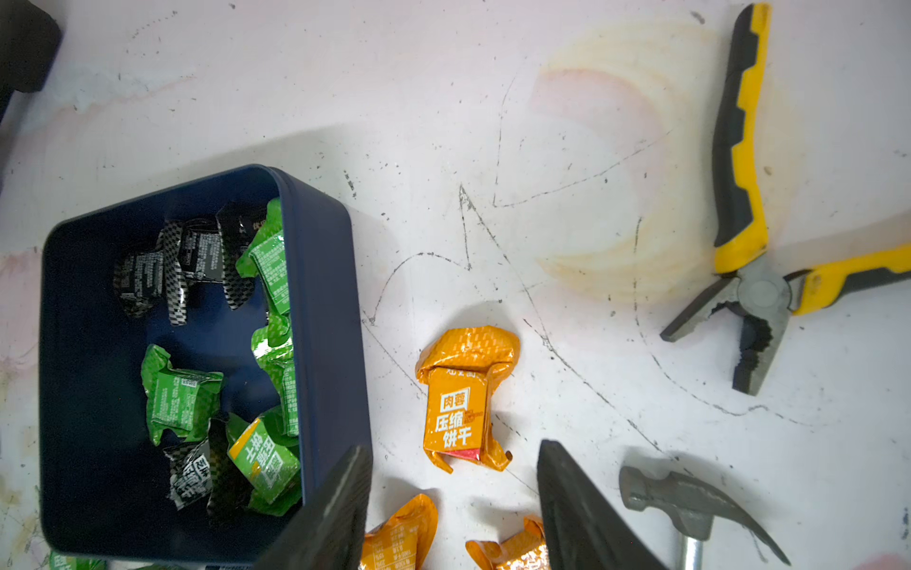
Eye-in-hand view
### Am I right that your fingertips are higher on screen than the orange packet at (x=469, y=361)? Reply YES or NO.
NO

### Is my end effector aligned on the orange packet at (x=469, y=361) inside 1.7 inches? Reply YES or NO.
YES

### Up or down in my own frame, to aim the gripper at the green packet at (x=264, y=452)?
down

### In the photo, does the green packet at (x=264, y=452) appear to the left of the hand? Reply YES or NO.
YES

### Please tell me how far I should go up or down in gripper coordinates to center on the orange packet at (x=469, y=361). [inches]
down 1.2 inches

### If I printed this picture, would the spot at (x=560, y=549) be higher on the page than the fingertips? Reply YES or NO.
NO

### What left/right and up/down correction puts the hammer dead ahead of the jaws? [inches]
right 4.4 inches, then down 2.5 inches

